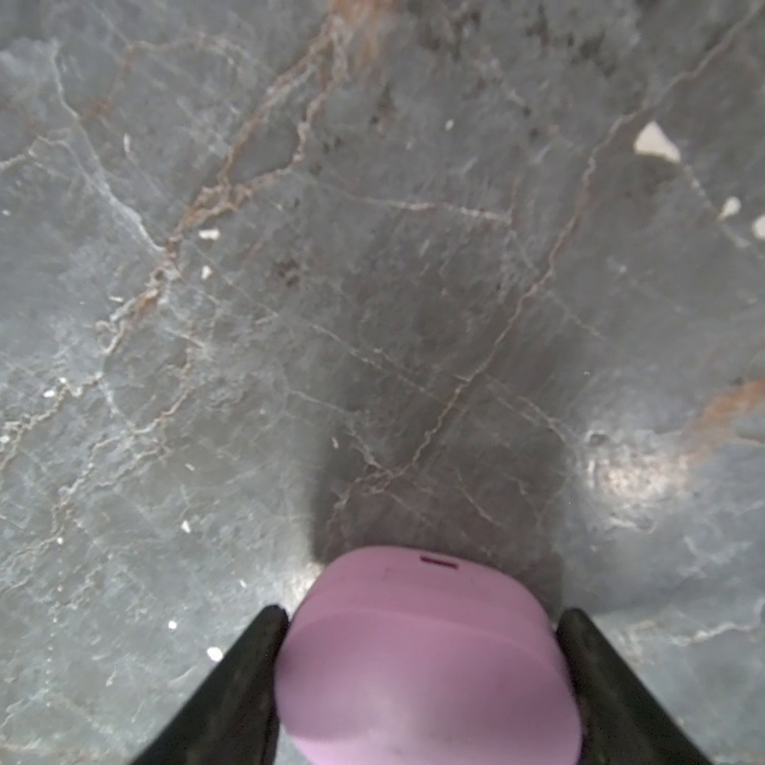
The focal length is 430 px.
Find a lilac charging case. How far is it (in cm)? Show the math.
Position in the image: (421, 673)
Edge pixels: (278, 655), (562, 655)
Apparent size = 562 − 278 = 284 px
Physical size ≈ 5.4 cm
Distance from the camera = focal length × physical size ÷ apparent size = 430 × 5.4 ÷ 284 = 8.2 cm
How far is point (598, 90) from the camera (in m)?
0.073
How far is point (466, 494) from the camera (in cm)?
9.6
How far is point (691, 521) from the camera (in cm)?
9.2
